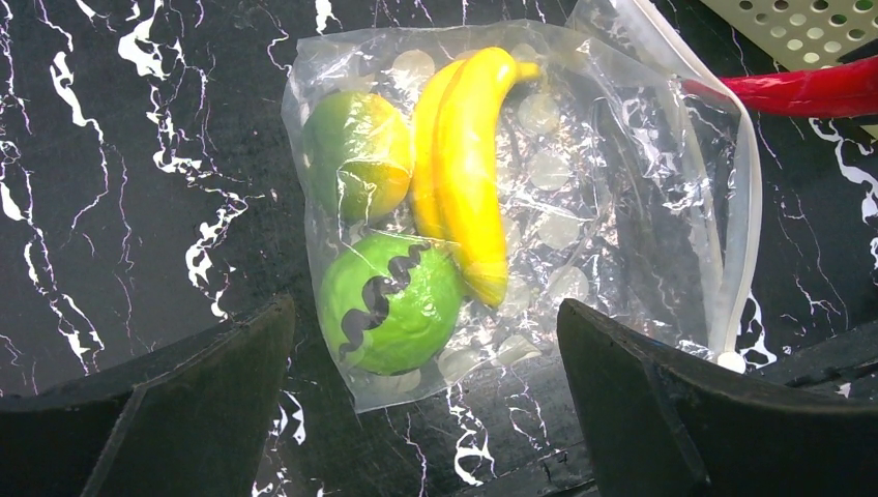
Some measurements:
In the wrist camera's frame, what's the left/right, up/down and forward/back translation from the black squiggle at pixel <382, 287> to the yellow banana at pixel <489, 72>?
A. 5.8 cm to the right, 12.1 cm down, 2.8 cm forward
B. 5.8 cm to the left, 12.1 cm up, 2.8 cm forward
C. 5.8 cm to the right, 12.1 cm up, 2.8 cm forward
D. 5.8 cm to the left, 12.1 cm down, 2.8 cm forward
Answer:
C.
Would the fingers be to the left of the red chili in this picture?
A. Yes
B. No
Answer:
A.
If the robot picked up the black squiggle and carried it over to the red chili, would it move up or down in the image?
A. up
B. down
Answer:
A.
